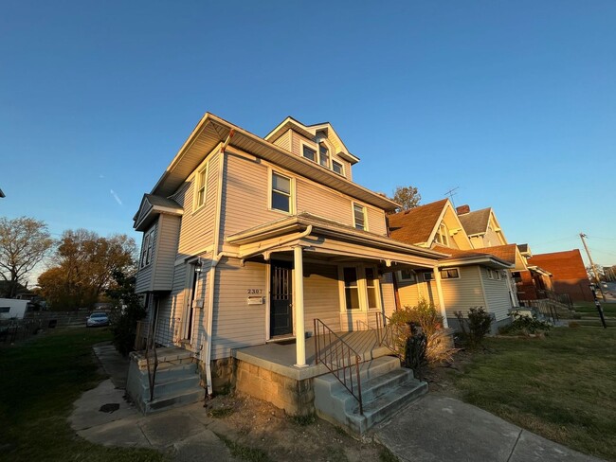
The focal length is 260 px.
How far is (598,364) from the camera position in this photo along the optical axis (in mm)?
7145

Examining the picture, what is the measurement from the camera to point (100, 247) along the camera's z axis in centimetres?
3844

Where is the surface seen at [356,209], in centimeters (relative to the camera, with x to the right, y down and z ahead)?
(223, -97, 1169)

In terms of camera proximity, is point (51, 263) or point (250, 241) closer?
point (250, 241)

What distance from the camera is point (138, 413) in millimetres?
5047

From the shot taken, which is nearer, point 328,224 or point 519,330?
point 328,224

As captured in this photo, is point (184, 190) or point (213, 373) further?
point (184, 190)

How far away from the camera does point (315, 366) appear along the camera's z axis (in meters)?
4.82

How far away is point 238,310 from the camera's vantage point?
6.60m

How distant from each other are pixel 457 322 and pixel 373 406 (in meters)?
9.83

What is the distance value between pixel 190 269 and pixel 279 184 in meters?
3.85

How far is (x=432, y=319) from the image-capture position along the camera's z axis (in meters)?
7.26

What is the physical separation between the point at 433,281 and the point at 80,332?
81.3ft

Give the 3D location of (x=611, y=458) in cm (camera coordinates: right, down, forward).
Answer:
(388, 291, 327)

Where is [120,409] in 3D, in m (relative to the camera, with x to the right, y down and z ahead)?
(-3.86, 3.68, 5.27)

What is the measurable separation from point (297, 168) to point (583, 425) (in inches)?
337

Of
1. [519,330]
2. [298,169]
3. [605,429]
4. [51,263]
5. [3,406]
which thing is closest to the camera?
[605,429]

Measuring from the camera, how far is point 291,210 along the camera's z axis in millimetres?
8617

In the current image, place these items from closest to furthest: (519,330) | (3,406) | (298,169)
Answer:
(3,406)
(298,169)
(519,330)

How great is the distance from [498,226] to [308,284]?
22.6m

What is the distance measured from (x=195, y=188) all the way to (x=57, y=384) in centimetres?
636

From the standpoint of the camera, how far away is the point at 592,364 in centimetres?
715

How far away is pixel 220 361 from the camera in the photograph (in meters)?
6.02
